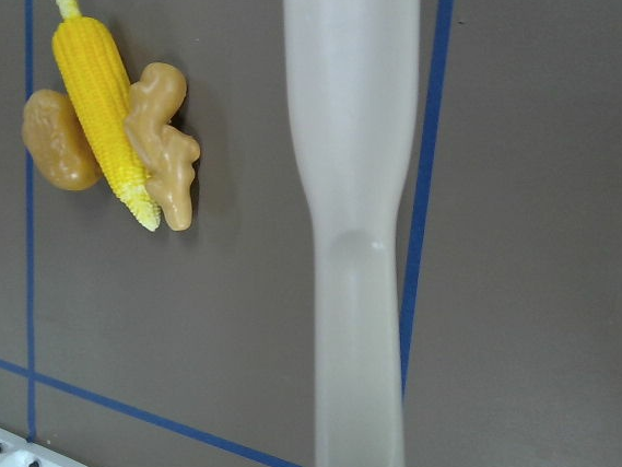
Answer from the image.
Who's farther from the camera here, point (561,135) or point (210,431)? -> point (210,431)
If I'm looking through this camera, how far away is point (285,296), in mm? Roughly is fine. Number only. -> 408
Where along the depth axis is point (61,195), counting from the camera, in mm? Roughly is fine. Number only. -> 494
What's the spatial distance between point (561,135) and point (93,135), in mm? Roughly is fine. Number only. -> 346
Depth reading at point (136,200), in mm? Roughly is fine. Number only. -> 414
